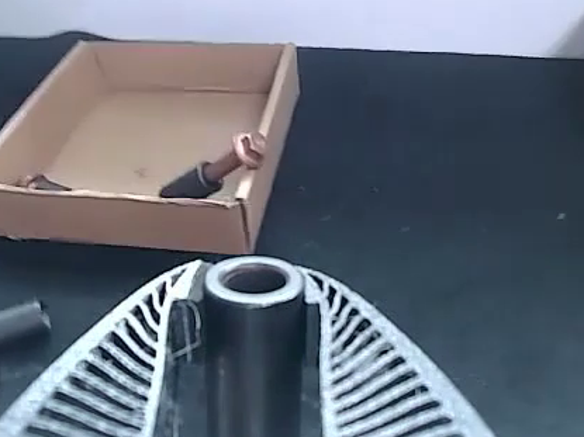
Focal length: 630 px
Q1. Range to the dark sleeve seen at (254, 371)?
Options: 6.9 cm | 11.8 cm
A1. 11.8 cm

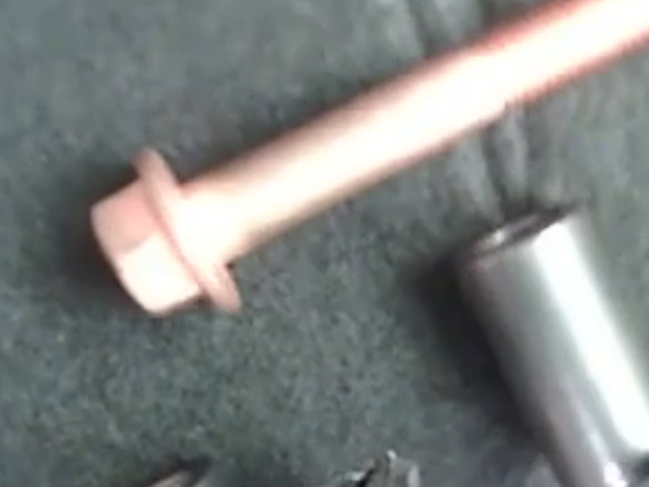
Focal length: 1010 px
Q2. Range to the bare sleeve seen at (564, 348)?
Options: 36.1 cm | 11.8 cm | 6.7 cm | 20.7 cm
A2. 11.8 cm

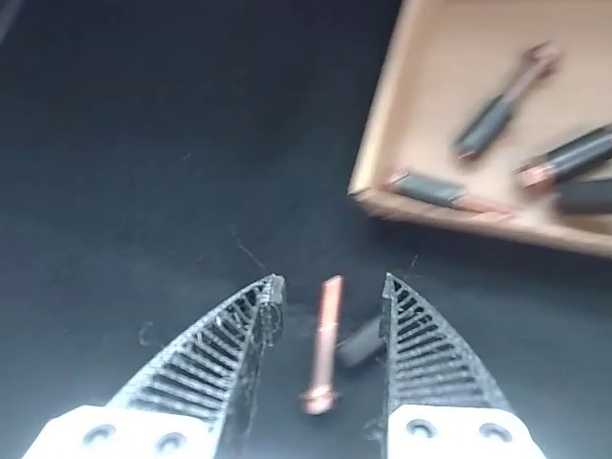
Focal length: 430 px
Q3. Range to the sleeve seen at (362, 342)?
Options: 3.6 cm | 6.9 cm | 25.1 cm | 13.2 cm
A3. 25.1 cm

